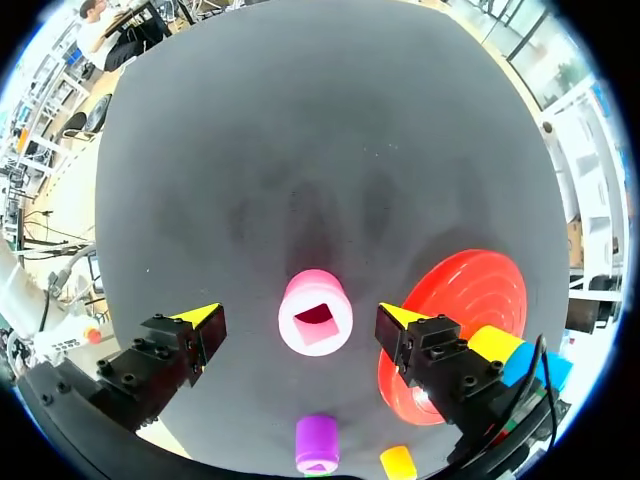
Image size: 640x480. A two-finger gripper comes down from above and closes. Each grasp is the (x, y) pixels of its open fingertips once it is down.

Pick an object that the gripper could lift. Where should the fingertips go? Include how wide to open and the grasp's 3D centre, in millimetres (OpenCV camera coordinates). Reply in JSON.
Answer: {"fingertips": [[269, 303], [362, 300]], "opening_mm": 53, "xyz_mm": [5, 39, 114]}

